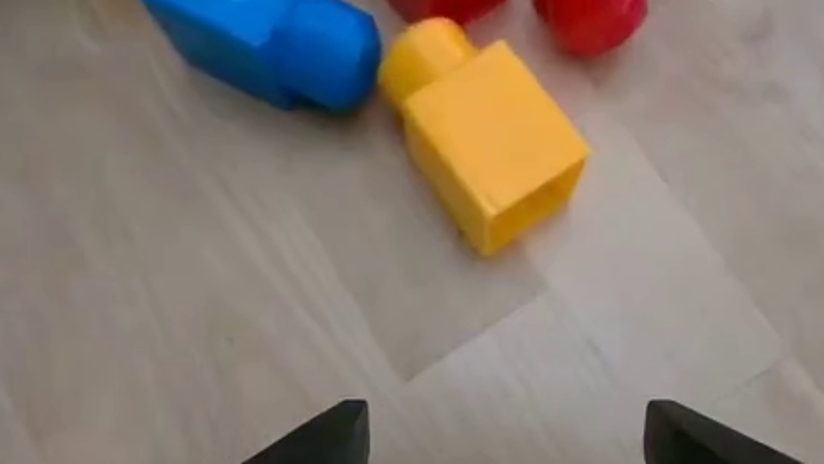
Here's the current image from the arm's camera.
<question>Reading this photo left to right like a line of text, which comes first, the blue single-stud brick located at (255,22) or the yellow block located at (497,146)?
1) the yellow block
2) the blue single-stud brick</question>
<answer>2)</answer>
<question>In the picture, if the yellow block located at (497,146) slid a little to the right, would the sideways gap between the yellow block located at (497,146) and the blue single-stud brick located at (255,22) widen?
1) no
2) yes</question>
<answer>2)</answer>
